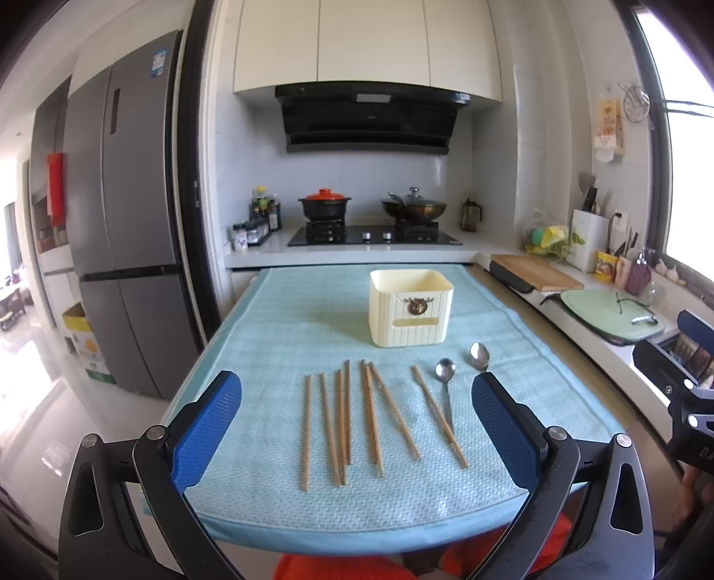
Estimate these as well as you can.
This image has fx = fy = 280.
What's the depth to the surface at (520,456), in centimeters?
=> 6.4 cm
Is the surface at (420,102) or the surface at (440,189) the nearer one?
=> the surface at (420,102)
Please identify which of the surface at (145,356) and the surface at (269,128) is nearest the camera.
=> the surface at (145,356)
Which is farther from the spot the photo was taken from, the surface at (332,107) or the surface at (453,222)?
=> the surface at (453,222)
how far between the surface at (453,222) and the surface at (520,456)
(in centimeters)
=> 165.8 cm
